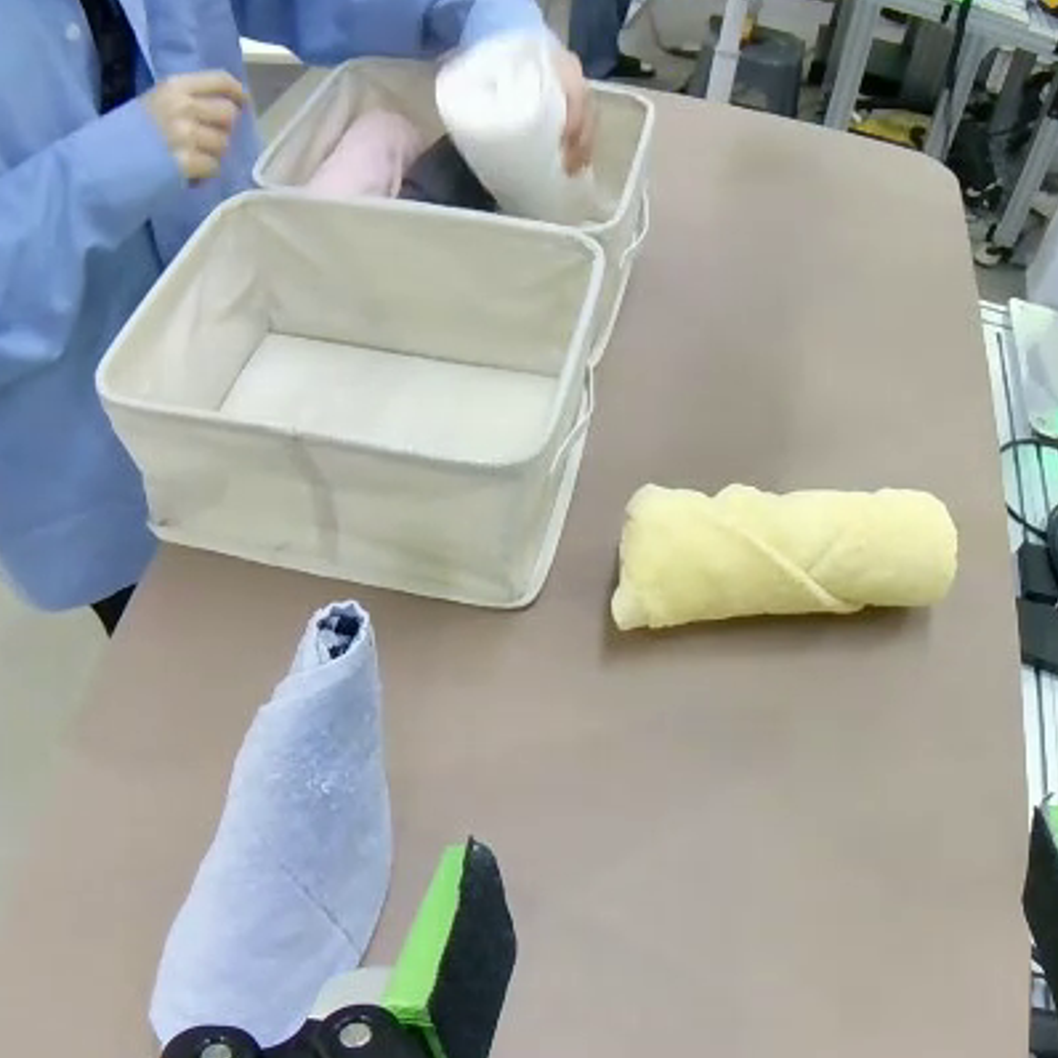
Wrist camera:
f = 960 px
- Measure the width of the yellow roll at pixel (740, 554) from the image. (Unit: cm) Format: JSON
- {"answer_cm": 7.3}
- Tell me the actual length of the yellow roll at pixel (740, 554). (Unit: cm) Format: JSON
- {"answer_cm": 21.6}
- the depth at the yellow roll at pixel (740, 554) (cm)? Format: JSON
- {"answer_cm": 57.3}
